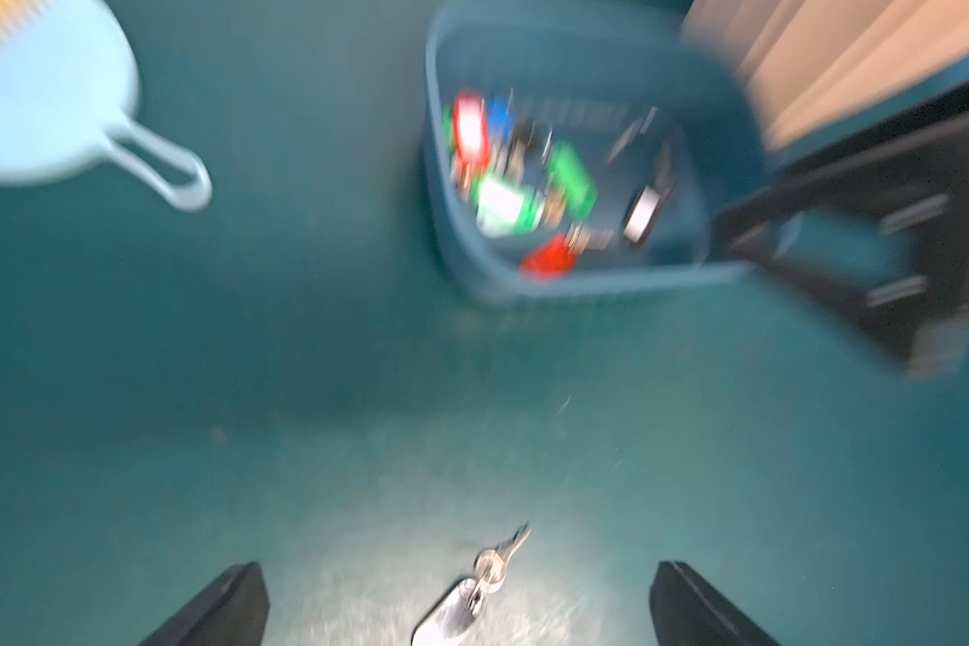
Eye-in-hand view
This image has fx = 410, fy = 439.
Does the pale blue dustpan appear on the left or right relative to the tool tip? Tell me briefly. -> For the pale blue dustpan, it's left.
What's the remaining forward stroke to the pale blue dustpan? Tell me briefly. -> Estimated 178 mm.
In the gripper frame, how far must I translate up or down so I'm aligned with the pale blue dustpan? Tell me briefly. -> Offset is 86 mm up.
